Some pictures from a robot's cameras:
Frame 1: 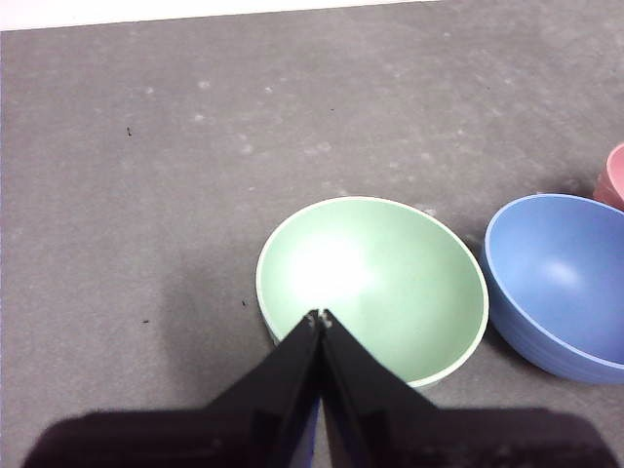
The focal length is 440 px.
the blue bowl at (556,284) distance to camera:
14.9 in
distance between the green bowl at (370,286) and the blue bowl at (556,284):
6.3 in
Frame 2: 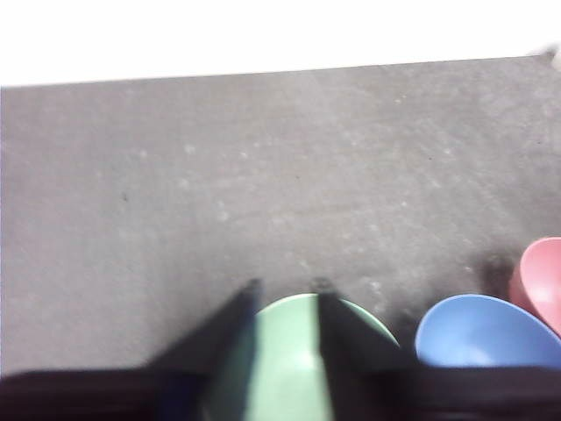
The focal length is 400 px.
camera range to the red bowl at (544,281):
19.5 in
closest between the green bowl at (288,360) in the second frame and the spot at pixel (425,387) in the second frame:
The spot at pixel (425,387) in the second frame
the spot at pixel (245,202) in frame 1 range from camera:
17.1 in
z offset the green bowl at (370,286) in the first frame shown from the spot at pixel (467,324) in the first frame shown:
3.1 in
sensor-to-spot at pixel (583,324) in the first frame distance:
13.9 in
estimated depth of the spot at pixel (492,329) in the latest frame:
16.1 in
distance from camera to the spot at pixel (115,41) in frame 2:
26.3 in
